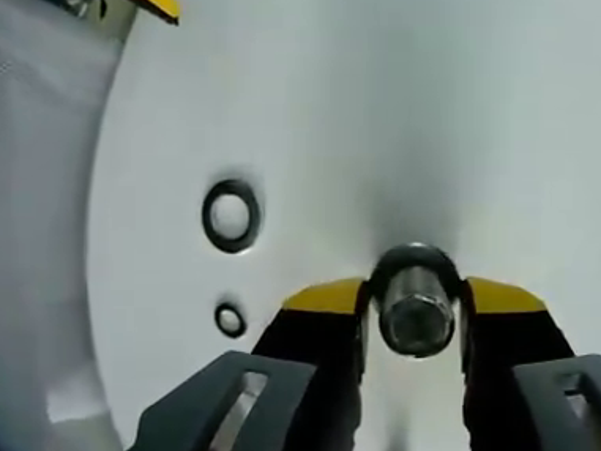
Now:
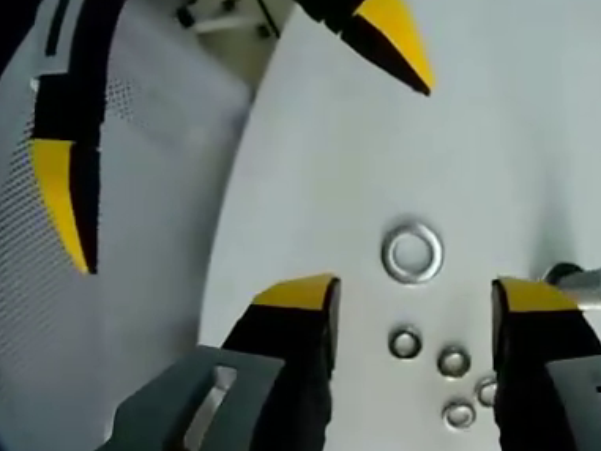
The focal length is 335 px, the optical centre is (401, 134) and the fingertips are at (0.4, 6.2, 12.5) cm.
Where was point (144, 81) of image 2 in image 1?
[16, 60]
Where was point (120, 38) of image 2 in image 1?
out of view
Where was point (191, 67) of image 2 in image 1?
[56, 36]
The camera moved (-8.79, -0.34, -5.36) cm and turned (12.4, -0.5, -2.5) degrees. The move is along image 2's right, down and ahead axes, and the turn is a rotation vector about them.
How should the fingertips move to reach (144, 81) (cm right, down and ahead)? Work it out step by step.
Match in image 1: (16, 60)
Lens distortion: too large to triangulate
Depth by eye ≈ 16.2 cm
Right of the camera ≈ -16.1 cm
Down from the camera ≈ -3.3 cm
Offset = (right, down, depth) - fingertips = (-16.1, -3.3, 16.2) - (0.4, 6.2, 12.5) = (-16.5, -9.5, 3.7) cm
Would closing now pinch that exact spot? no
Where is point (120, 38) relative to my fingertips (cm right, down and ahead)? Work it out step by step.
Match in image 1: out of view, so can't triangulate
Depth by eye ≈ 14.3 cm
Right of the camera ≈ -17.0 cm
Down from the camera ≈ -5.8 cm
Offset = (right, down, depth) - fingertips = (-17.0, -5.8, 14.3) - (0.4, 6.2, 12.5) = (-17.4, -12.0, 1.8) cm
Would closing now pinch that exact spot? no
